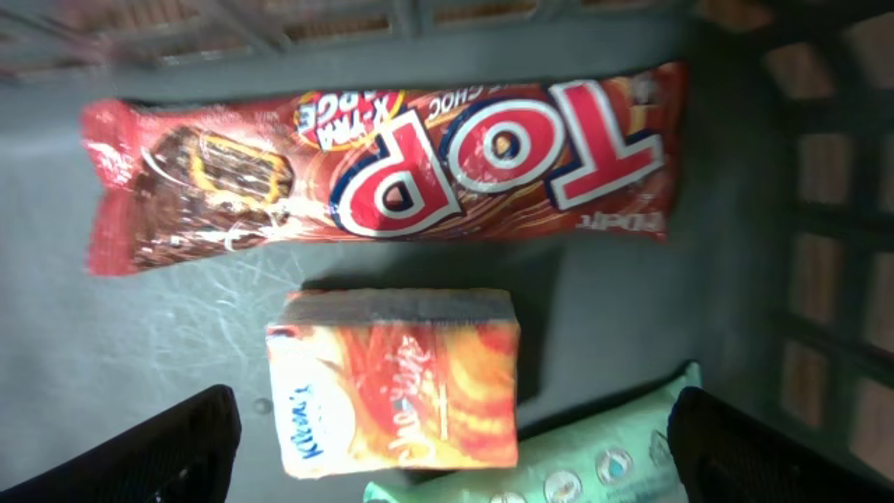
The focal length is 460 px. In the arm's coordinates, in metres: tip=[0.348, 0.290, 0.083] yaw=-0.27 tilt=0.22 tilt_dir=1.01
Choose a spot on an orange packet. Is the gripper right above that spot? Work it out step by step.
Orange packet: pixel (393, 358)
Spot straight below the gripper: (439, 342)
Gap right in the image ≈ -0.013 m
Gap up in the image ≈ -0.005 m
Image right, in the arm's axes = (cos(yaw), sin(yaw)) = (cos(-0.27), sin(-0.27)) = (0.964, -0.267)
Image up, in the arm's axes = (-sin(yaw), cos(yaw)) = (0.267, 0.964)
Move = gap right × image right + gap up × image up = -0.013 × (0.964, -0.267) + (-0.005) × (0.267, 0.964) = (-0.014, -0.001) m
Target = tip + move = (0.348, 0.290) + (-0.014, -0.001) = (0.334, 0.289) m
Length of the move = √((-0.014)² + (-0.001)²) = 0.014 m
Lined up (within 0.02 m)? 0.014 < 0.02, so yes
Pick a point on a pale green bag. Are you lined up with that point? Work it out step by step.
Pale green bag: pixel (601, 460)
Spot straight below the gripper: (439, 342)
Gap right in the image ≈ 0.054 m
Gap up in the image ≈ -0.048 m
Image right, in the arm's axes = (cos(yaw), sin(yaw)) = (cos(-0.27), sin(-0.27)) = (0.964, -0.267)
Image up, in the arm's axes = (-sin(yaw), cos(yaw)) = (0.267, 0.964)
Move = gap right × image right + gap up × image up = 0.054 × (0.964, -0.267) + (-0.048) × (0.267, 0.964) = (0.039, -0.061) m
Target = tip + move = (0.348, 0.290) + (0.039, -0.061) = (0.387, 0.229) m
Length of the move = √(0.039² + (-0.061)²) = 0.072 m
Lined up (within 0.02 m)? 0.072 ≥ 0.02, so no
